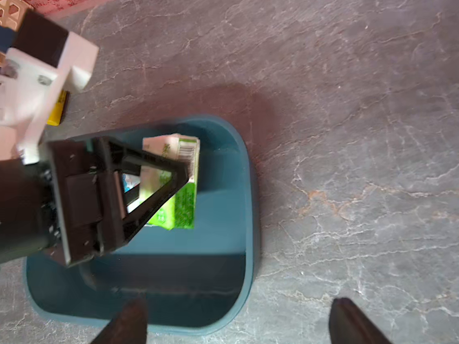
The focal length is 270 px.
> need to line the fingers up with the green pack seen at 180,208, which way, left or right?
Left.
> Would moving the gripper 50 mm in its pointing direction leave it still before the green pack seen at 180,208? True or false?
True.
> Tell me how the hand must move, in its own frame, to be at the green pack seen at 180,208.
46 mm to the left, then 47 mm down, then 123 mm forward.
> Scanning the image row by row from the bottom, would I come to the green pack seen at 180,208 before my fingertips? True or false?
False.
